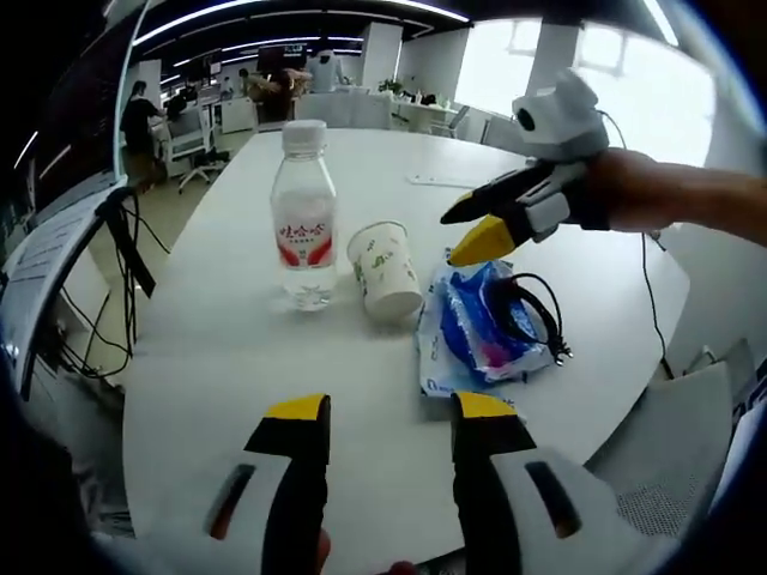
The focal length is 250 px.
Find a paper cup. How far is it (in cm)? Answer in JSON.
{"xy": [379, 252], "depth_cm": 23.3}
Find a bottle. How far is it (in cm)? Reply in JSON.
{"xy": [302, 192], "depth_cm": 16.0}
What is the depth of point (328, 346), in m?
0.223
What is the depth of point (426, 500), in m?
0.136
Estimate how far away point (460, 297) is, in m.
0.260
